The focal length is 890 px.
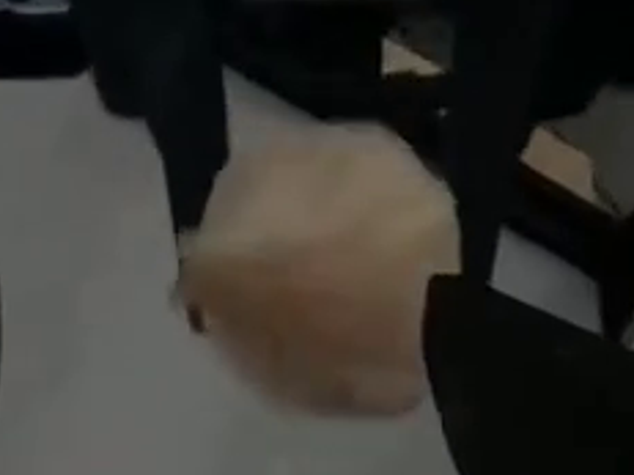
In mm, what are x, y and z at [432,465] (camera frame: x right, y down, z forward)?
(56, 116, 486)

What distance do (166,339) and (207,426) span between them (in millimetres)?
50

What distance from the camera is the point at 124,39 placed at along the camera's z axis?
0.17 metres

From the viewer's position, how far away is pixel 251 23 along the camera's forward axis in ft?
0.62

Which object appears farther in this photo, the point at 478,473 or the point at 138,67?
the point at 138,67

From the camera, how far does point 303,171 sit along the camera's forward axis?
0.14 metres

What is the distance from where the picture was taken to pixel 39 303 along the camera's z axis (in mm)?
424

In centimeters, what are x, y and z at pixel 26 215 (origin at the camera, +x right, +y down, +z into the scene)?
(-15.5, -1.1, 45.8)

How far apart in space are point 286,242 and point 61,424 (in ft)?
0.95

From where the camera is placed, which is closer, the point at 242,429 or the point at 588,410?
the point at 588,410

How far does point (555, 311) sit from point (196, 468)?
318mm

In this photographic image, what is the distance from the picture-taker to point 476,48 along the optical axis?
0.16m

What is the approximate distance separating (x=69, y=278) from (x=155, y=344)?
55 mm

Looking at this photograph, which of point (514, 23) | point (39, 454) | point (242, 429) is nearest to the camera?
point (514, 23)

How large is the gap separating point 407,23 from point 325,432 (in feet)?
1.02

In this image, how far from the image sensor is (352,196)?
0.448ft

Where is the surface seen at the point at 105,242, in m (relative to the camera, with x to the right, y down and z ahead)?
(-0.115, 0.003, 0.472)

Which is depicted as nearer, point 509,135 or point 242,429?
point 509,135

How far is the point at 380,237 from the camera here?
135mm

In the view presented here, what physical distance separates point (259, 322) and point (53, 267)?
333mm

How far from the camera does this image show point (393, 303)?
136mm

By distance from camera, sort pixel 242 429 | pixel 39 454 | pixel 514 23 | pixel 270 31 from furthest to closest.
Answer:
pixel 242 429, pixel 39 454, pixel 270 31, pixel 514 23

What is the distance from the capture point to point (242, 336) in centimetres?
13.8
